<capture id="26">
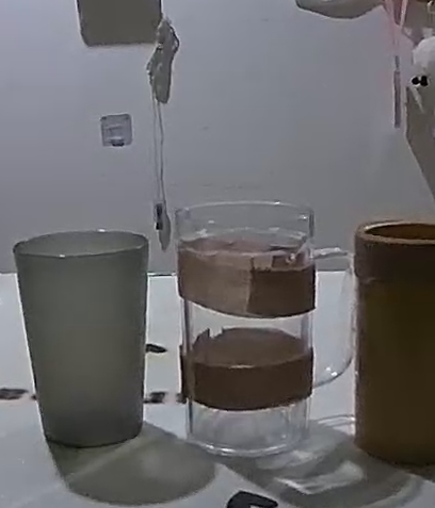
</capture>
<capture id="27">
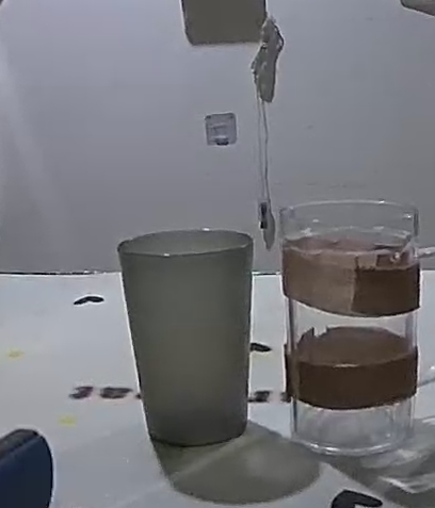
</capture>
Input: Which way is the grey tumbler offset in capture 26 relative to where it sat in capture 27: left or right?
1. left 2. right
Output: 1
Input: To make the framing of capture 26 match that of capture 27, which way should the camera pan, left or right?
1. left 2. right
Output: 1
